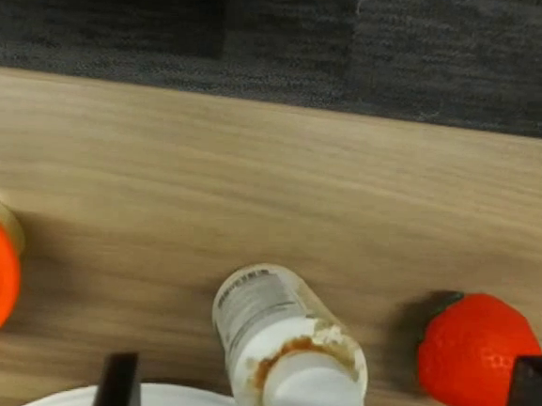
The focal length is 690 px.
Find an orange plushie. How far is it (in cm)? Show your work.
Position in the image: (479, 355)
Edge pixels: (442, 403), (507, 305)
Size in the image = sqrt((507 - 442)**2 + (403 - 305)**2) = 118 px
Real size ~ 4.4 cm
Distance = focal length * real size / size in the image = 690 * 4.4 / 118 = 25.7 cm
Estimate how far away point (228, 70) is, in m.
1.304
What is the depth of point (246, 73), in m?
1.307
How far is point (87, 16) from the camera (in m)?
1.266
